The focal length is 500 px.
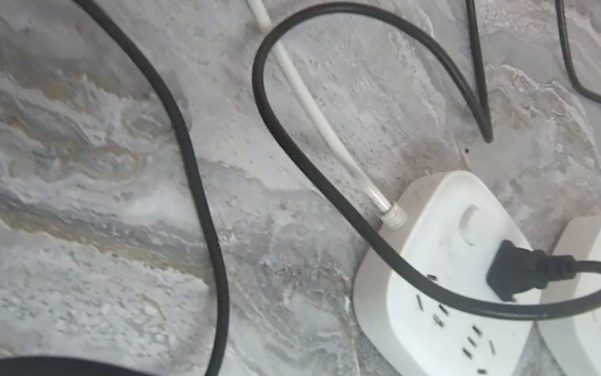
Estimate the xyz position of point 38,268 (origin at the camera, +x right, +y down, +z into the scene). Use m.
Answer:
(-0.093, 0.027, 0.183)

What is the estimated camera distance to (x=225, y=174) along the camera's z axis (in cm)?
22.3

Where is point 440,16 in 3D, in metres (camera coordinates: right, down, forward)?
(0.086, -0.098, 0.304)

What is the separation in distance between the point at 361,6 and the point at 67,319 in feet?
0.644

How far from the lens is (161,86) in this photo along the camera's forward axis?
209 mm

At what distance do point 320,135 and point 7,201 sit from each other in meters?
0.136

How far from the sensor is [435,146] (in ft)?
0.956

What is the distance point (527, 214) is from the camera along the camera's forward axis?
328 millimetres

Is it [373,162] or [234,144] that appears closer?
[234,144]

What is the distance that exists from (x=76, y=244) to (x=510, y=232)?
213 millimetres

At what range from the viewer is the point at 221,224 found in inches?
8.64

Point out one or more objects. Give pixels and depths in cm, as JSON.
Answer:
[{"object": "strips", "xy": [466, 340], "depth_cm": 24.6}]

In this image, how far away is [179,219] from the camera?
21.0 cm

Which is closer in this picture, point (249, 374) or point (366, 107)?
point (249, 374)

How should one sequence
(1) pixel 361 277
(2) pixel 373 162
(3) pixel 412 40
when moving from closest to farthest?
(1) pixel 361 277
(2) pixel 373 162
(3) pixel 412 40

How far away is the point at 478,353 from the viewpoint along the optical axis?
0.249 m

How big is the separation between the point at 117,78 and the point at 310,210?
101mm

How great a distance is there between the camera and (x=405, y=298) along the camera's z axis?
0.753ft
